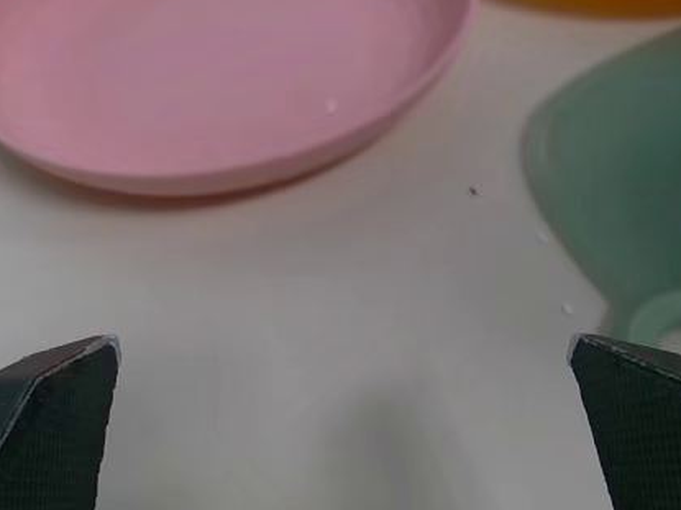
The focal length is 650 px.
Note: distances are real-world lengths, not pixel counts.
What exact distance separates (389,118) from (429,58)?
0.04m

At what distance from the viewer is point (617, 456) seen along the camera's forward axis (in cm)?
9.0

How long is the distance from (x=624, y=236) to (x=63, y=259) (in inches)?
6.61

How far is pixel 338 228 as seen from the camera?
0.661 feet

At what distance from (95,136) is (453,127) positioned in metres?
0.13

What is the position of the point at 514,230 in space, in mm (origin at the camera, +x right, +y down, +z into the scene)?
(51, -7, 197)

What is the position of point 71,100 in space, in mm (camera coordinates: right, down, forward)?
(-104, -60, 246)

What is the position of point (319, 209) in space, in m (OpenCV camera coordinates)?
(-0.007, -0.014, 0.208)

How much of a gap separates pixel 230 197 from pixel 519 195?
0.300ft

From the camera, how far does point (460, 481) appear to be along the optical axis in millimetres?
145

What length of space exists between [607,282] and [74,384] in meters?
0.15

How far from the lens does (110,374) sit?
9.3 cm

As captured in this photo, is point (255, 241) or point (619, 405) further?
point (255, 241)

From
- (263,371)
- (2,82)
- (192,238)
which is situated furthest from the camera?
(2,82)

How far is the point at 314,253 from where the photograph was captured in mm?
195

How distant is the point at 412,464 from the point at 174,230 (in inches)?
4.18

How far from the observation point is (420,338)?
172mm

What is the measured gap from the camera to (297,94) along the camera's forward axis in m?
0.24

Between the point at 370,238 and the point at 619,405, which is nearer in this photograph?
the point at 619,405

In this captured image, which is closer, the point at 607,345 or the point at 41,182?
the point at 607,345

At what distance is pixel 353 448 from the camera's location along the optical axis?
152mm

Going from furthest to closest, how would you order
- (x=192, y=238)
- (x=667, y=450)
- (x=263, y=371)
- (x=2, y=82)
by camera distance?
(x=2, y=82)
(x=192, y=238)
(x=263, y=371)
(x=667, y=450)

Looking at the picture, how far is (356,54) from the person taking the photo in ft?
0.84
